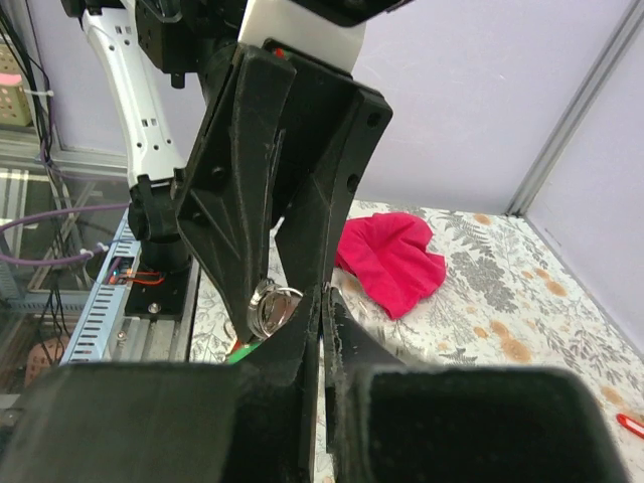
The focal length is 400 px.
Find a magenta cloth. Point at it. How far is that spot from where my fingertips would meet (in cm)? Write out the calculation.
Where the fingertips would meet: pixel (323, 295), depth ≈ 14.9 cm
Magenta cloth: pixel (383, 247), depth ≈ 64.3 cm
Ahead = object depth - fingertip depth = 64.3 - 14.9 = 49.4 cm
Right of the fingertips ≈ 9.6 cm
Down from the fingertips ≈ -1.7 cm
Distance = √(ahead² + right² + down²) = √(49.4² + 9.6² + (-1.7)²) = 50.4 cm
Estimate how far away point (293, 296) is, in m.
0.174
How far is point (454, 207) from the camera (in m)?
0.964
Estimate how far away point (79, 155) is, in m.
0.735
